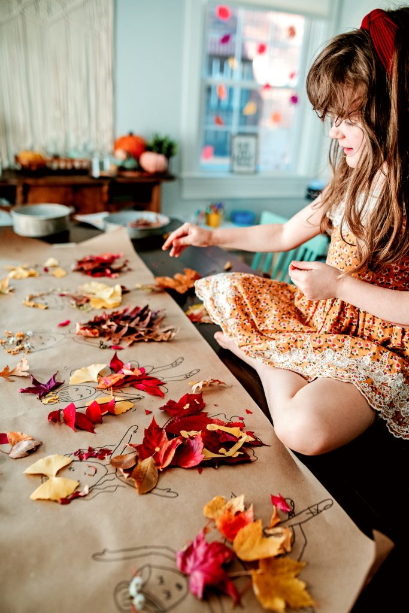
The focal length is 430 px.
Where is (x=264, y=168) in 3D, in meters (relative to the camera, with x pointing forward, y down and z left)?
(3.79, -1.21, -0.52)

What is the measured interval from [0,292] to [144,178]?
1968 mm

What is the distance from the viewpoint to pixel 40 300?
3.59ft

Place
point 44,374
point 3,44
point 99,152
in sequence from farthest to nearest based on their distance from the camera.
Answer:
1. point 99,152
2. point 3,44
3. point 44,374

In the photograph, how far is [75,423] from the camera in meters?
0.66

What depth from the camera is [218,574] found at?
44cm

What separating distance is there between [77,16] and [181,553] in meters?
3.15

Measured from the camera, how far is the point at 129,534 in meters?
0.49

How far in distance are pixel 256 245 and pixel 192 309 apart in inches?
10.6

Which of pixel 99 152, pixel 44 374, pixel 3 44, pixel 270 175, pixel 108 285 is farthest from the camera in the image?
pixel 270 175

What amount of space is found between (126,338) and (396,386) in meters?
0.54

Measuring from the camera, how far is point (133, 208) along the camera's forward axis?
2979 millimetres

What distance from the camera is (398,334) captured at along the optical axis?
86cm

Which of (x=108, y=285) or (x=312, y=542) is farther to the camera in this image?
(x=108, y=285)

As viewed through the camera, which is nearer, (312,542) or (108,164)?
(312,542)

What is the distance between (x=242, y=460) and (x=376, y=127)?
0.63 metres

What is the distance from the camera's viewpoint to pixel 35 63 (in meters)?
2.70

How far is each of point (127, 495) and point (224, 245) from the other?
2.56 ft

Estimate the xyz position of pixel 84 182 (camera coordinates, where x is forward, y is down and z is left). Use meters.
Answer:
(2.62, -0.75, 0.73)

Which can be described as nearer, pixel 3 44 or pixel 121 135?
pixel 3 44

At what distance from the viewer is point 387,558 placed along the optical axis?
18.4 inches

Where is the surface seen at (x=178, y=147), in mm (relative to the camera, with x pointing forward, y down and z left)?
(3283, -1207, 195)

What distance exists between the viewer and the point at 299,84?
3543 millimetres
